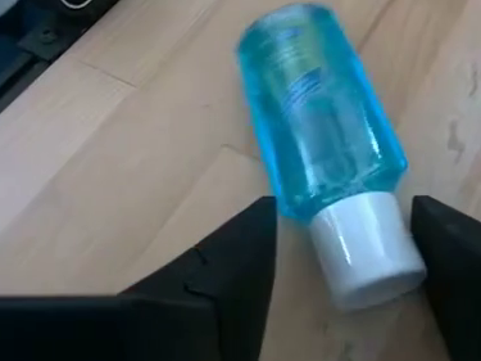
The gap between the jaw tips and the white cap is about 0.8 inches.
